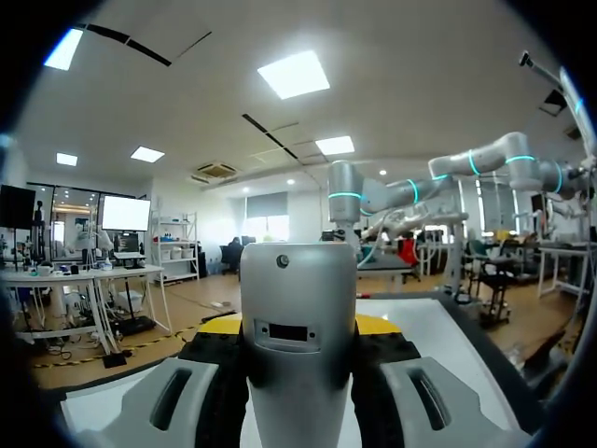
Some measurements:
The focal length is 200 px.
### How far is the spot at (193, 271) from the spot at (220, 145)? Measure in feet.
approx. 11.1 ft

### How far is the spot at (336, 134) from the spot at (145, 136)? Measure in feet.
approx. 10.2 ft

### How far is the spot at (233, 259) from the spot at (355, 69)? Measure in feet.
approx. 17.2 ft

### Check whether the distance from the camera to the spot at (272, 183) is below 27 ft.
yes

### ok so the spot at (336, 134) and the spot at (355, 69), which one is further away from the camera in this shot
the spot at (336, 134)

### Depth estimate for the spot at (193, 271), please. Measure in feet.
approx. 15.1 ft

